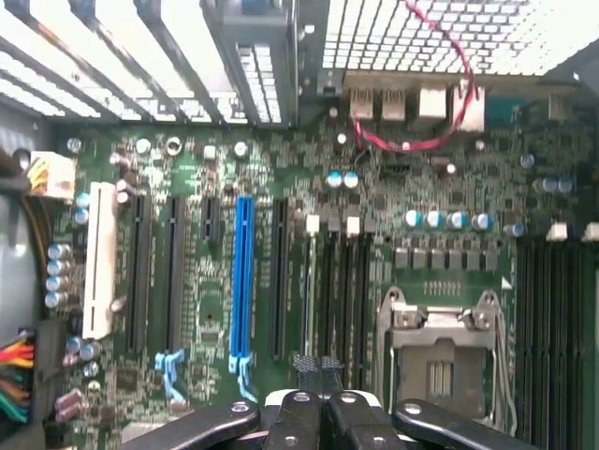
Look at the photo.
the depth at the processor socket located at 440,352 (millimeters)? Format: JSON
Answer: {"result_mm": 214}
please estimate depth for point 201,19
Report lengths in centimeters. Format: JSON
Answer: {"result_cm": 11.8}
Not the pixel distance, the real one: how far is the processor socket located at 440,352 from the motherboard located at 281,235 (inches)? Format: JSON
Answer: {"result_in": 4.5}
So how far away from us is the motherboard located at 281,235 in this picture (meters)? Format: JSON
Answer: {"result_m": 0.213}
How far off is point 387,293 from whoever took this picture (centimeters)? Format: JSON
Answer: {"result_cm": 21.7}
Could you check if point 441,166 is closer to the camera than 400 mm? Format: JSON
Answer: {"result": true}
